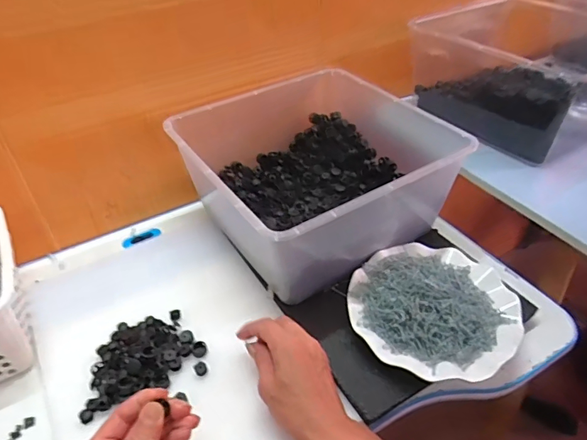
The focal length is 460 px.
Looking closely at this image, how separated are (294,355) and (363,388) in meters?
0.094

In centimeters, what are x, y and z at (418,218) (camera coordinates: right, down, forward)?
(16.9, -0.2, 62.8)

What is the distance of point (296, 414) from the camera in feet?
1.359

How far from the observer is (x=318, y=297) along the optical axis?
56.8 cm

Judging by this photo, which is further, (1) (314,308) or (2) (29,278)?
(2) (29,278)

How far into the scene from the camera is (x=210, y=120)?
665 millimetres

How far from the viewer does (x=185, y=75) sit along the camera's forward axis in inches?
25.90

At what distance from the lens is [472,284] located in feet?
1.772

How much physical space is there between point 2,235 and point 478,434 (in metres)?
0.862

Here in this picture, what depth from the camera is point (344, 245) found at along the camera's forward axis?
1.861ft

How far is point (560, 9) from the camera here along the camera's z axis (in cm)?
94.1

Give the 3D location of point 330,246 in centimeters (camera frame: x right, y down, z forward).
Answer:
(4.5, 3.1, 55.4)

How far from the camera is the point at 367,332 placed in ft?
1.643

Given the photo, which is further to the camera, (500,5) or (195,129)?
(500,5)

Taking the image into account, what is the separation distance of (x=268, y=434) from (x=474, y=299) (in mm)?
264

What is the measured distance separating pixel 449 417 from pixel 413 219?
0.508 meters

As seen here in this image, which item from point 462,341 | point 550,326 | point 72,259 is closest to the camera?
point 462,341

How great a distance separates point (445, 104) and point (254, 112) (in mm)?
327

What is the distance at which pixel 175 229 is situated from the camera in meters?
0.695

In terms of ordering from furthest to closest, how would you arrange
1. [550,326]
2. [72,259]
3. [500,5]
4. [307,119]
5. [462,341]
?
[500,5] > [307,119] > [72,259] > [550,326] > [462,341]

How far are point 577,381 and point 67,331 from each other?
0.992 m

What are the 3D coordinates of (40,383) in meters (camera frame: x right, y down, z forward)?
(-0.276, 0.179, 0.506)
